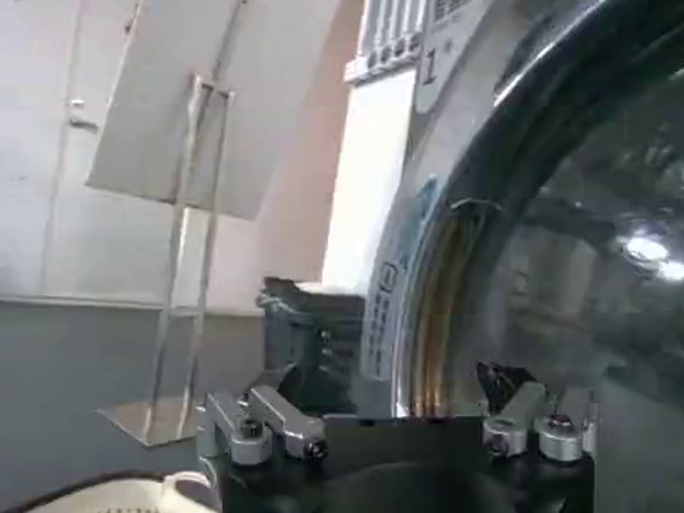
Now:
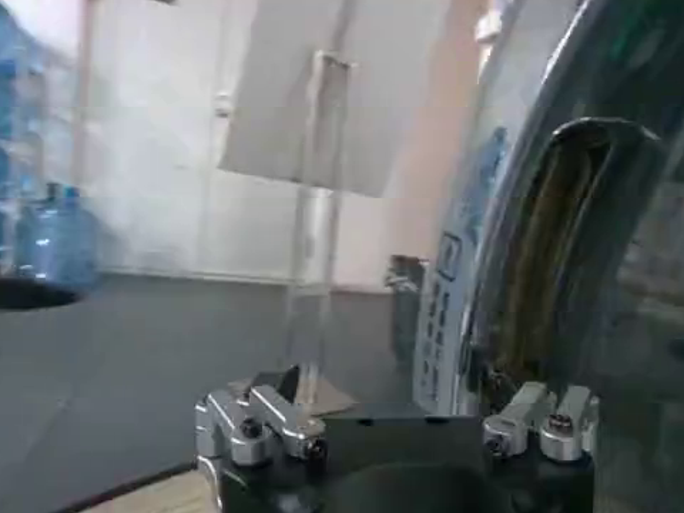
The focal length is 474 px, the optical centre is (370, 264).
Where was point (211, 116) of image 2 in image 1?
[63, 124]
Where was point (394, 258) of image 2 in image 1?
[267, 280]
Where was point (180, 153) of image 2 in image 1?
[21, 162]
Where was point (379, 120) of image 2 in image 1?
[256, 147]
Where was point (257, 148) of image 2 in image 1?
[129, 167]
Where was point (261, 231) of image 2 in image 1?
[118, 251]
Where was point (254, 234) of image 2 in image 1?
[110, 254]
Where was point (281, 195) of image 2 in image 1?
[137, 212]
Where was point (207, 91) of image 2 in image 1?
[57, 97]
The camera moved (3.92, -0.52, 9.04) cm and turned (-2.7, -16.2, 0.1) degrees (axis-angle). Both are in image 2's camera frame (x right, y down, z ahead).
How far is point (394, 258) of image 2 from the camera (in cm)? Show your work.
Match in image 1: (267, 280)
Lens distortion: small
Without the rotation = (267, 280) rotated by (2.7, 16.2, -0.1) degrees = (403, 257)
Parallax in x = 403 − 394 = 9 px, too small to triangulate
Depth by eye ≈ 189.0 cm
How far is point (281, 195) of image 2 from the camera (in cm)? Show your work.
Match in image 1: (137, 212)
Lens distortion: small
Without the rotation = (137, 212) rotated by (2.7, 16.2, -0.1) degrees = (286, 195)
Parallax in x = 286 − 281 = 5 px, too small to triangulate
Depth by eye ≈ 345.0 cm
